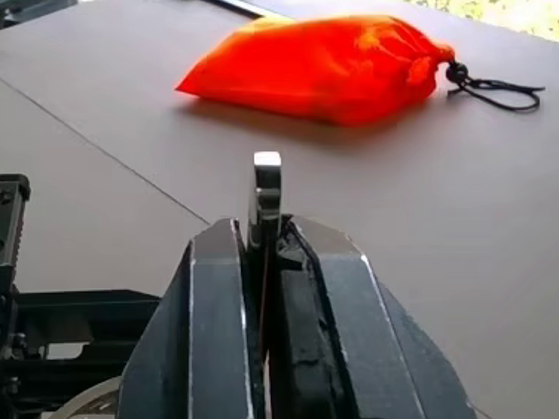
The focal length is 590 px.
**Find the real distance, not the image one, between the silver spoon at column 266, row 182 and the spot at pixel column 161, row 115.
A. 40.0 cm B. 19.1 cm**
A

**Find the real distance, not the image one, between the spot at pixel column 373, row 306 and the spot at pixel column 321, row 72.
A. 88.7 cm B. 40.7 cm**
B

**Find the real distance, not the image one, between the spot at pixel column 85, row 190 and the spot at pixel column 321, row 390.
A. 24.4 cm B. 35.7 cm**
B

**Find the real distance, not the image one, between the spot at pixel column 101, row 192 and the spot at pixel column 384, row 80.
A. 22.3 cm B. 36.5 cm**
A

**Tell me the distance from the camera to the silver spoon at column 266, row 182.
A. 8.3 cm B. 5.7 cm C. 12.2 cm D. 3.9 cm**
A

**The spot at pixel column 384, row 80 nearer to the lens than the spot at pixel column 321, row 390?
A. Yes B. No**
B

